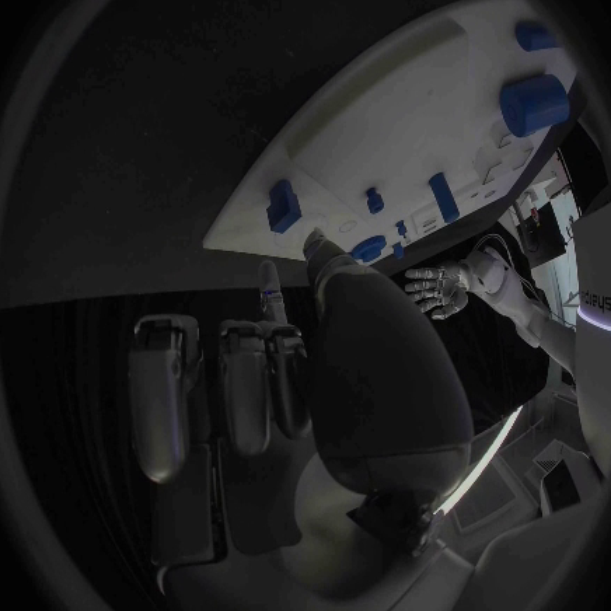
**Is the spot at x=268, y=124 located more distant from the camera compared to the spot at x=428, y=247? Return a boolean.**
false

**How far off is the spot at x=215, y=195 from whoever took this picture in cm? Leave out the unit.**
12.2

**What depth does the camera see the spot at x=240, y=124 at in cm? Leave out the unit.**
8.2

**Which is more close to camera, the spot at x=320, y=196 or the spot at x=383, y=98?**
spot at x=383, y=98

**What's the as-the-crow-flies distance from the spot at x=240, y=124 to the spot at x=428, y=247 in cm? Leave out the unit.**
57.7

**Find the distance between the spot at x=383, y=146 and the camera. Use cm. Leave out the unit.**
9.7

